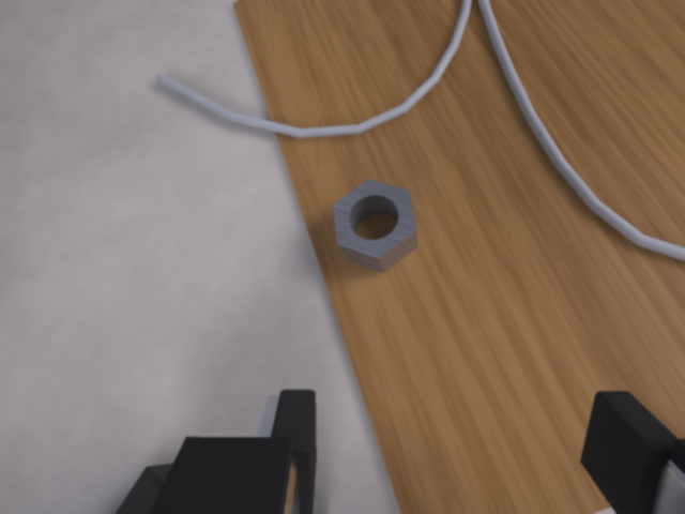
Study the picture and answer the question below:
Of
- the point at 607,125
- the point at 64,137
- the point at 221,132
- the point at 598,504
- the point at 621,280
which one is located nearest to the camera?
the point at 598,504

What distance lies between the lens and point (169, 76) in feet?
0.846

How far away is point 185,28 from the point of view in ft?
0.891

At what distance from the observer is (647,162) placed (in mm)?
179

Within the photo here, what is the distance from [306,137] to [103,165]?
0.391 ft

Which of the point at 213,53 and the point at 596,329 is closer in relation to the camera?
the point at 596,329

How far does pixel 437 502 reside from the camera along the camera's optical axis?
0.485ft

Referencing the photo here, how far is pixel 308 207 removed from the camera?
0.663ft

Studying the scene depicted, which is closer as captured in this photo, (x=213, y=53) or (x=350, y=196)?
(x=350, y=196)

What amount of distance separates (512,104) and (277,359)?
158mm

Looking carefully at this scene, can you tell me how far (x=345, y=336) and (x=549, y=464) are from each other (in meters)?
0.084

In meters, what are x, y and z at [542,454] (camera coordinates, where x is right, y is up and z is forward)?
(0.068, -0.068, 0.147)

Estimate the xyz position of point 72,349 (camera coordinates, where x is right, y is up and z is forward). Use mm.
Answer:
(-126, -43, 201)

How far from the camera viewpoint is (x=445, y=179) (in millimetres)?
194

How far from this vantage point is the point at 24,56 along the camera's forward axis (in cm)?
29.4

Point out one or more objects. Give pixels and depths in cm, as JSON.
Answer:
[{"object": "nut", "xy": [366, 207], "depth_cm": 18.6}]

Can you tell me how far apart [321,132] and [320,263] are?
6.8cm

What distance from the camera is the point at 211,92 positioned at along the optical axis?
0.807 ft
